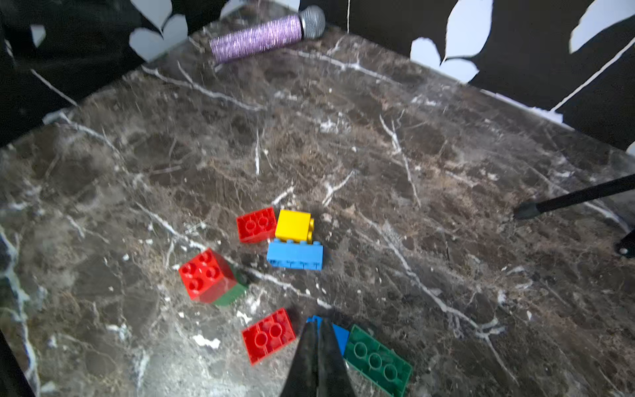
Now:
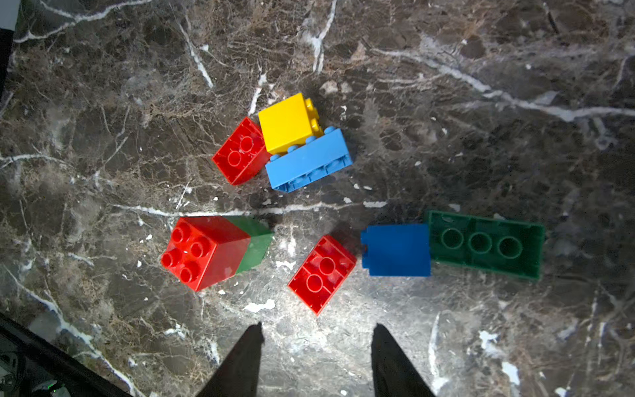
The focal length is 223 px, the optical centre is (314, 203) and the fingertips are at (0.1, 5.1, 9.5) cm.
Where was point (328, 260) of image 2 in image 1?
[278, 327]
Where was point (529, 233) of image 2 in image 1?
[404, 368]
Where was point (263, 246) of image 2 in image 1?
[235, 295]
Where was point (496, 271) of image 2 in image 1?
[380, 387]
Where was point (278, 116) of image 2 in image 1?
[291, 218]
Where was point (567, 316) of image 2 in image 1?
out of view
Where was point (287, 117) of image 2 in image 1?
[296, 222]
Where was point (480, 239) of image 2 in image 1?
[376, 359]
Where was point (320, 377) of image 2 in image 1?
out of view
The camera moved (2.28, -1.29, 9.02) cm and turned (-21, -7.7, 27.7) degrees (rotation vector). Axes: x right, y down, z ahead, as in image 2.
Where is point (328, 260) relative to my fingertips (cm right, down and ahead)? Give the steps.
In image 1: (278, 327)
Lens distortion: small, but non-square pixels can throw off triangulation
Estimated depth ≈ 17.3 cm
Right of the camera ≈ 1.1 cm
Down from the camera ≈ 4.1 cm
From the fingertips = (right, down, depth) − fingertips = (1.1, 4.1, 17.3) − (0.1, 5.1, 9.5) = (1.0, -1.0, 7.8) cm
Is that point where the fingertips would close? no
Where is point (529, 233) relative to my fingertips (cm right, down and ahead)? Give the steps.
In image 1: (404, 368)
Lens distortion: small, but non-square pixels can throw off triangulation
Estimated depth ≈ 13.9 cm
Right of the camera ≈ 13.5 cm
Down from the camera ≈ 1.7 cm
From the fingertips = (right, down, depth) − fingertips = (13.5, 1.7, 13.9) − (0.1, 5.1, 9.5) = (13.4, -3.4, 4.4) cm
Is that point where the fingertips would close? no
